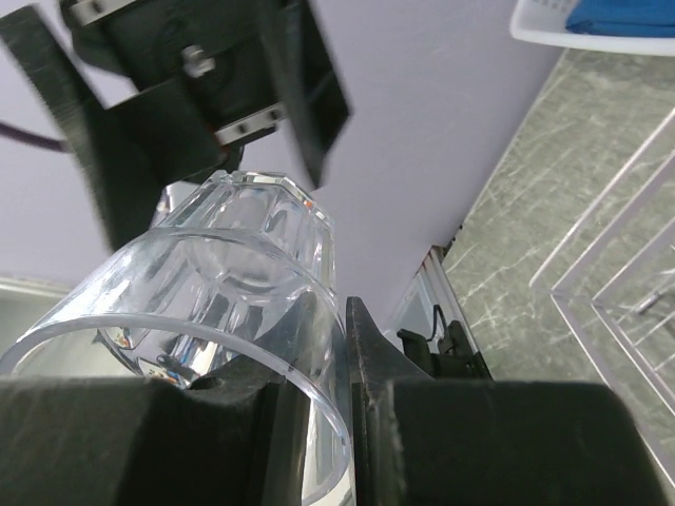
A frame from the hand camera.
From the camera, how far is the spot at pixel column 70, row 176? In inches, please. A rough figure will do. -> About 27 in from the camera.
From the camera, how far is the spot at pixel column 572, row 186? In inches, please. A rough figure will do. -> About 21 in from the camera.
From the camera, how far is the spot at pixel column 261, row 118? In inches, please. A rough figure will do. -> About 9 in from the camera.
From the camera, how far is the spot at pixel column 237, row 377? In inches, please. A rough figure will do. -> About 3 in from the camera.
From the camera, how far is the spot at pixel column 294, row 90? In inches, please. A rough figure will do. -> About 7 in from the camera.
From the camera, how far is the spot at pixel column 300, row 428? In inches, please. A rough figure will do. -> About 4 in from the camera.
